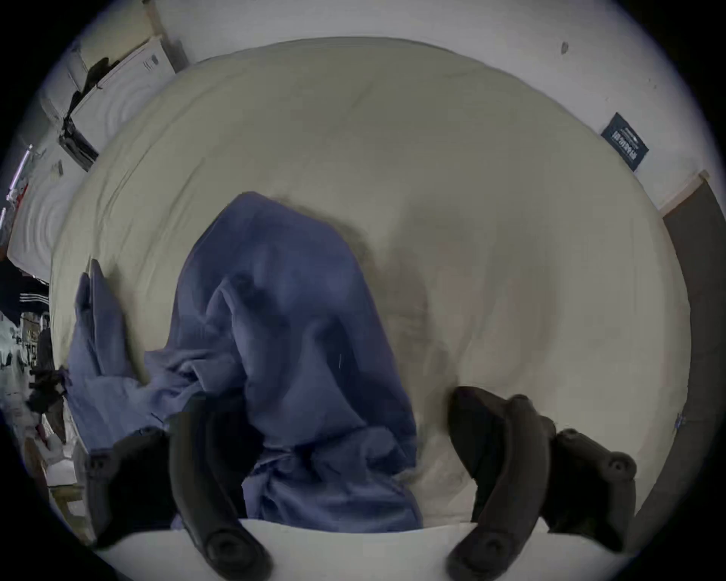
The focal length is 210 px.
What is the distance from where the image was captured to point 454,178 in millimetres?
122

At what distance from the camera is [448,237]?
11.1 centimetres

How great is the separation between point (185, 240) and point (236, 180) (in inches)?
2.09

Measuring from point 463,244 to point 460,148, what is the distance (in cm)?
8.9

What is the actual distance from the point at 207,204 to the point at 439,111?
0.698 feet

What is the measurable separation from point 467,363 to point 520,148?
0.678 feet

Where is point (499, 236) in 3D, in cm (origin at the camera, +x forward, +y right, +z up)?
(11.3, 8.4, 3.4)

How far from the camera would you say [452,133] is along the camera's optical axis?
13.7 centimetres

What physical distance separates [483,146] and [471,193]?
66 millimetres

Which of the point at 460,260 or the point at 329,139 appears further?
the point at 329,139

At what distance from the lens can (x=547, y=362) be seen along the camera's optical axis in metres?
0.096

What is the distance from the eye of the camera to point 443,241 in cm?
11.0

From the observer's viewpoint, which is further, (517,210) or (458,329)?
(517,210)

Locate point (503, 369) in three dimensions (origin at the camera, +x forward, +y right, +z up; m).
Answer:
(0.095, 0.076, -0.042)

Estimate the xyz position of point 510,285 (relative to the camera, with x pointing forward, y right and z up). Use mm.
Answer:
(106, 85, 3)

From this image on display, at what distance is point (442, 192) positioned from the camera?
119 millimetres

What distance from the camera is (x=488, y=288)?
0.344 feet

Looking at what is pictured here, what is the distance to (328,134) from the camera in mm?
131

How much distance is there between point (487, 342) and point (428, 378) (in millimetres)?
37

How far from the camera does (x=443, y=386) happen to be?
0.093 meters
